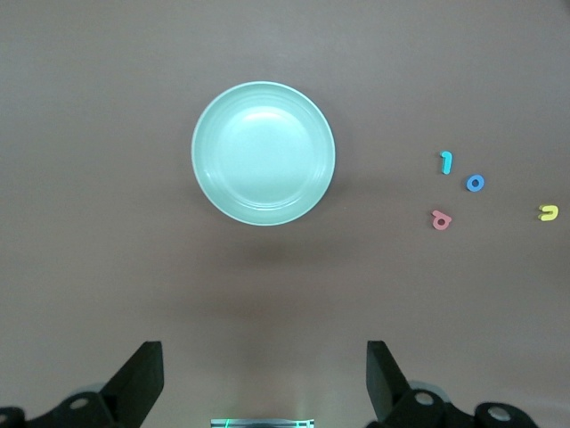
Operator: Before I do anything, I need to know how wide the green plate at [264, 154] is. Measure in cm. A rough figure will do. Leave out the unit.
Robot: 20
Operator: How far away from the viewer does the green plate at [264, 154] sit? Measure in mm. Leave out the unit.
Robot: 496
